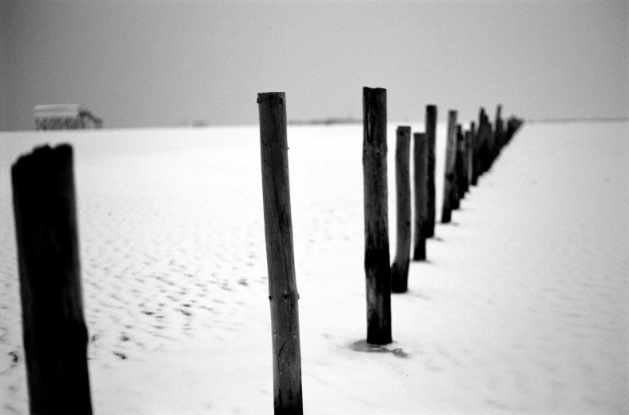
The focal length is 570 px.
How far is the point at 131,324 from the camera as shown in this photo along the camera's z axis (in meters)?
4.37

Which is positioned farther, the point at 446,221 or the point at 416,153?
the point at 446,221

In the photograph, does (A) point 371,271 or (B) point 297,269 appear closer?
(A) point 371,271

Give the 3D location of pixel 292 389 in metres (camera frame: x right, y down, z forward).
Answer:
(-0.11, 0.89, 2.79)

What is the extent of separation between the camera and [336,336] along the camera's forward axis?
13.2 feet

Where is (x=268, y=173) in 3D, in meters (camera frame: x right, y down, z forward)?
(-0.22, -0.16, 2.69)

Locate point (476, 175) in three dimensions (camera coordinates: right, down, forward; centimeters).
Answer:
(367, -72, 1282)

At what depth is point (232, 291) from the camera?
522 cm

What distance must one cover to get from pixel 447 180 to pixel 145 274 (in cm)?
474

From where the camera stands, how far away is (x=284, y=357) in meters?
2.76

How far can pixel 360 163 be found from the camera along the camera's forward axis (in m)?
17.4

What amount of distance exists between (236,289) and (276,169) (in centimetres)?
282

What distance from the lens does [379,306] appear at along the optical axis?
12.1ft

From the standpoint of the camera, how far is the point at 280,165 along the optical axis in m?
2.68

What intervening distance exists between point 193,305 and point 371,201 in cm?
204

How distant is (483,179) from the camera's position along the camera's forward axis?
549 inches

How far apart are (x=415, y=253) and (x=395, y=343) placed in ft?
8.03

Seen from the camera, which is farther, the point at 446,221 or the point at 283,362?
the point at 446,221

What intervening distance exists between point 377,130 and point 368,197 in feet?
1.40

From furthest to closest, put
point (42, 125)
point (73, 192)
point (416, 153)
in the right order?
point (416, 153)
point (42, 125)
point (73, 192)

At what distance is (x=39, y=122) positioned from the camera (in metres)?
4.15

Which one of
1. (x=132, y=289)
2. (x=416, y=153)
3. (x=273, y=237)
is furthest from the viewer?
(x=416, y=153)

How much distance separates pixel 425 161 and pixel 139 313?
3624 mm
